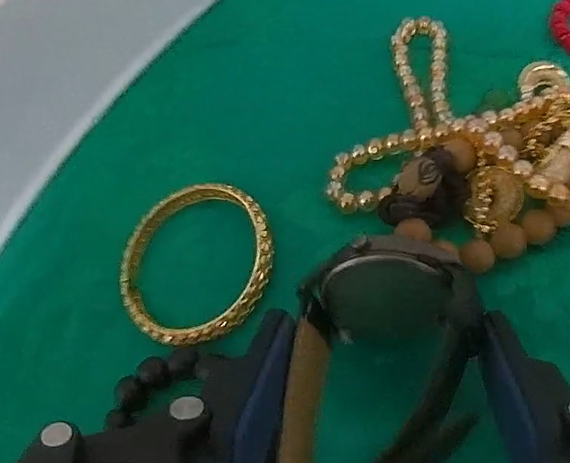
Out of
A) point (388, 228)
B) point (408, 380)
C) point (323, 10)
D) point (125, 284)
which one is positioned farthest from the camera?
point (323, 10)

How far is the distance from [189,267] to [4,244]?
13.2 centimetres

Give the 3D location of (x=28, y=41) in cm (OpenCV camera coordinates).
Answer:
(-13.4, -8.9, 19.1)

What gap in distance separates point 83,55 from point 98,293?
0.127 metres

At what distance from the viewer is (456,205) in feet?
0.465

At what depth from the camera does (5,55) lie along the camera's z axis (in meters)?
0.185

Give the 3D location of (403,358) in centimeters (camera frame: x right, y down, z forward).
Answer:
(3.4, 3.8, 13.1)

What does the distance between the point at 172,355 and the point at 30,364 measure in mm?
87

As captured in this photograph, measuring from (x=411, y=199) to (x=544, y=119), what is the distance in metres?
0.062

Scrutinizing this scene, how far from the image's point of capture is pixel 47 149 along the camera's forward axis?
228 mm

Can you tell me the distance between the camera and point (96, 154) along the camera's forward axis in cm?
23.4

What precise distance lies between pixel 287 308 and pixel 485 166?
0.268ft

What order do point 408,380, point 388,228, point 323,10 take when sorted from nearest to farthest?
point 408,380, point 388,228, point 323,10

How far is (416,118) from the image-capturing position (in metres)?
0.170

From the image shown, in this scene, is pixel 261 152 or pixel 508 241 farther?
pixel 261 152

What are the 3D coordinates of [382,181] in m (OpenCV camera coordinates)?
(0.036, -0.018, 0.164)

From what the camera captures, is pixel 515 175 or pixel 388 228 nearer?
pixel 515 175

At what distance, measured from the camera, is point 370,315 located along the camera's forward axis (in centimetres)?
12.2

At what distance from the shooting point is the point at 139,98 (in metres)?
0.244

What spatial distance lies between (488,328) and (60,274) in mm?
186

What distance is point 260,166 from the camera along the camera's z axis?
0.620 feet

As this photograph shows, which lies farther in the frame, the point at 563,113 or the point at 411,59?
the point at 411,59

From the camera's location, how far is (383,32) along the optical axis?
8.09 inches
